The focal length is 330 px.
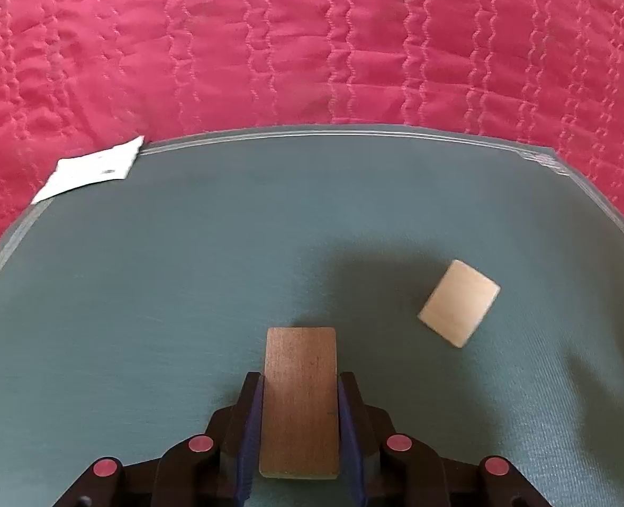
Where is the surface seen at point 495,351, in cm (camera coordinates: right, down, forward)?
(10.0, 5.0, 15.2)

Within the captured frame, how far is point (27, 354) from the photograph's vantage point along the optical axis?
14.5 centimetres

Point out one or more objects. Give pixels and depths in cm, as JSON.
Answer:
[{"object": "brown wooden block", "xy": [300, 401], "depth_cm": 10.9}, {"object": "red quilted bedspread", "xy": [301, 30], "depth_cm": 34.3}, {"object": "green mat", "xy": [143, 295], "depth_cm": 18.6}, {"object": "white paper slip", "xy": [92, 173], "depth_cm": 33.3}, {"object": "pale wooden wedge", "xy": [459, 303], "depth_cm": 15.7}]

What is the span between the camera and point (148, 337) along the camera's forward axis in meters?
0.160

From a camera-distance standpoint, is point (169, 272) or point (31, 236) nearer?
point (169, 272)

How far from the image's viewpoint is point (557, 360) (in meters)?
0.144

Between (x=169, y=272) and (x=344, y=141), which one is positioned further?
(x=344, y=141)

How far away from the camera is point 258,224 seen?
240 millimetres

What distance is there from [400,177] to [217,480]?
29.1cm

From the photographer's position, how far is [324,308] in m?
0.177

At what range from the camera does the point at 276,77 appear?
1.235 ft

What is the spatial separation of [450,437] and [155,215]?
0.267 metres

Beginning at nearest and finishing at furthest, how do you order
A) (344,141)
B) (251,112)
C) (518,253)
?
(518,253) < (344,141) < (251,112)

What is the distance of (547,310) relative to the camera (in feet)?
0.568

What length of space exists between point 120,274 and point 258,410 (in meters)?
0.158

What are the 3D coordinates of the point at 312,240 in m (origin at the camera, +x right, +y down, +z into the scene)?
(0.000, -0.009, 0.224)

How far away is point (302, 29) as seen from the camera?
341mm

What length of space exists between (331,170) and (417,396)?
22.8 centimetres
